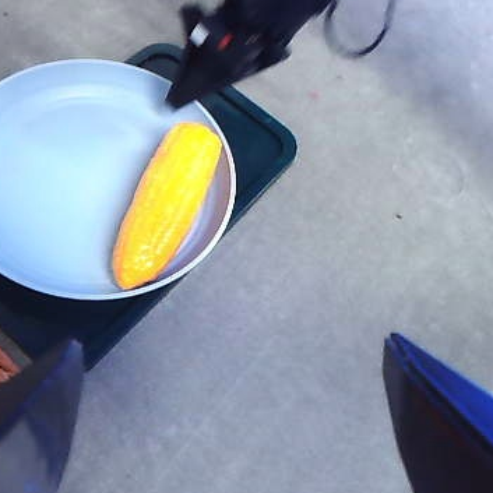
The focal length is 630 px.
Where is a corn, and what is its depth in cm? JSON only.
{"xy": [166, 201], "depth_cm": 45.0}
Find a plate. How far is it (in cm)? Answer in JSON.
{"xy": [49, 152], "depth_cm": 49.3}
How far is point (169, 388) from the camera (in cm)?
41.9
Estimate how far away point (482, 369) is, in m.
0.469
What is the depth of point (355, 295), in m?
0.482
